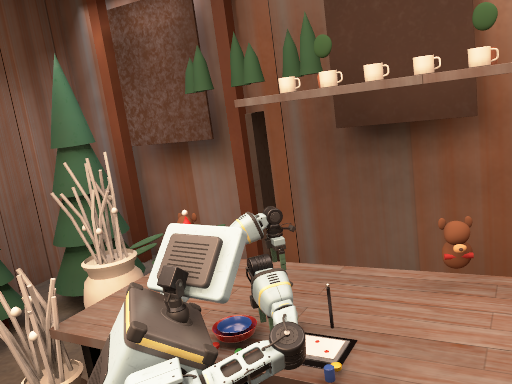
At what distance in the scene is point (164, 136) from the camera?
501.7 centimetres

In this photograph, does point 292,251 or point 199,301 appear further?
point 292,251

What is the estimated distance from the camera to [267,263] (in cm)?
148.8

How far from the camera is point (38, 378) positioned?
7.984 feet

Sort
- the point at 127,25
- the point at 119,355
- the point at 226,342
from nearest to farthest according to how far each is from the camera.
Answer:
1. the point at 119,355
2. the point at 226,342
3. the point at 127,25

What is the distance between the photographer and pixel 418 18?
354.8 cm

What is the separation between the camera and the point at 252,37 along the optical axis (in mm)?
4574

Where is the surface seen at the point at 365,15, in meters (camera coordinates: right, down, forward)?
(0.860, -1.386, 3.729)

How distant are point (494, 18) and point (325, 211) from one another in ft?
8.22

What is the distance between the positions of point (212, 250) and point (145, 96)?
12.996 ft

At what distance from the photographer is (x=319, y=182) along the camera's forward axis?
15.040 ft

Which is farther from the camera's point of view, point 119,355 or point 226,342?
point 226,342

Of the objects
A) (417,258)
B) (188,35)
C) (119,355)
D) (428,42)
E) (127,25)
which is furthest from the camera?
(127,25)

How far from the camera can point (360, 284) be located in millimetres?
2350

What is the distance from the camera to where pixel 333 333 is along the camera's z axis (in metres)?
1.92

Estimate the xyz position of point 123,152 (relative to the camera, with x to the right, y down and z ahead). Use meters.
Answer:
(-1.514, -0.451, 5.428)

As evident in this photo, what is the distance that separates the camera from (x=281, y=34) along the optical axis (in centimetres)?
442.1

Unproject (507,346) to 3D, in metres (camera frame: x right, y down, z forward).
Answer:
(0.884, 0.543, 1.670)

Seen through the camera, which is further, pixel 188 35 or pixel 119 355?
pixel 188 35

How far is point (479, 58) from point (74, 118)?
3.44 meters

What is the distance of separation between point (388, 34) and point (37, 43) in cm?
399.6

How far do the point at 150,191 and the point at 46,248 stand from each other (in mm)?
1356

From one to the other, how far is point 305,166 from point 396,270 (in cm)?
226.7
